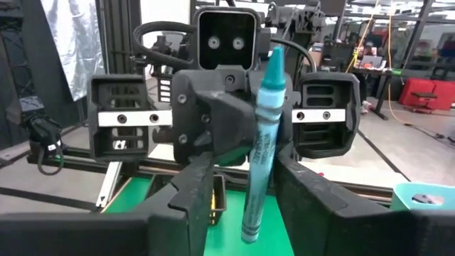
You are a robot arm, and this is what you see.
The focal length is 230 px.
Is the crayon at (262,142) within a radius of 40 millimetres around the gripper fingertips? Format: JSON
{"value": true}

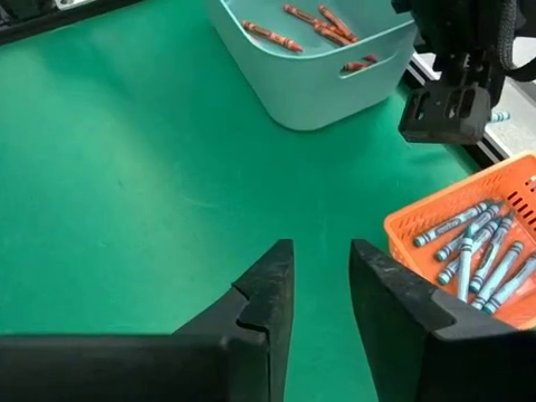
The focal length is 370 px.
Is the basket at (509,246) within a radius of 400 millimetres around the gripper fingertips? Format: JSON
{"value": true}

